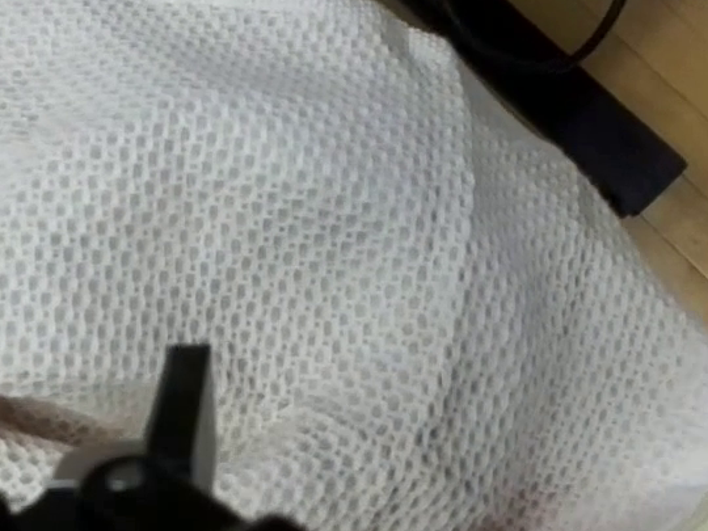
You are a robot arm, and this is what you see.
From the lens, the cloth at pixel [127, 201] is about 26.9 cm away.
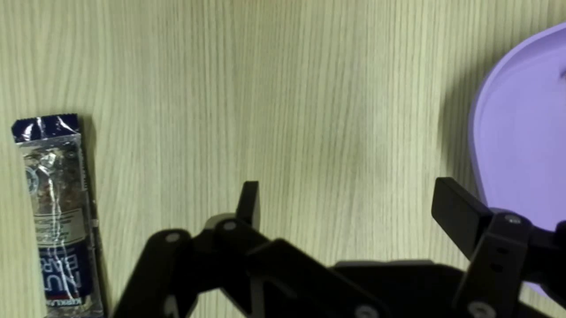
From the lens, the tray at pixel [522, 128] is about 23.2 cm away.
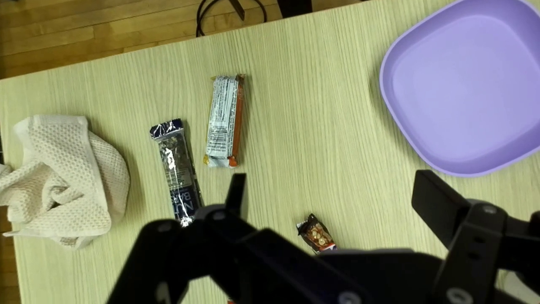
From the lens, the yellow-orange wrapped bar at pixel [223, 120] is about 39.0 cm away.
